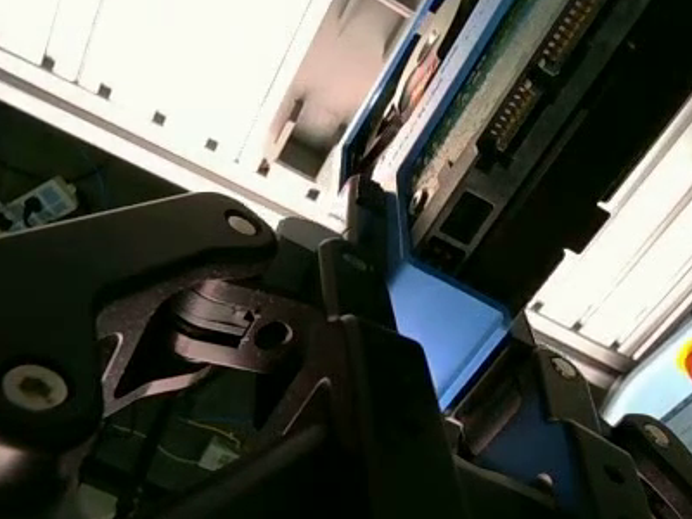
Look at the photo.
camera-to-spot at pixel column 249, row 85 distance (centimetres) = 47.4
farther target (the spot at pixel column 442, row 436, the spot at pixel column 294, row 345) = spot at pixel column 294, row 345
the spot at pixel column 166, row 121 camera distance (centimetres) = 48.9
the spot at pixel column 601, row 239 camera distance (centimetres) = 51.4
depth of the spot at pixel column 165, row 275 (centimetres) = 9.3
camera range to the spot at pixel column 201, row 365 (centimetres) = 11.0
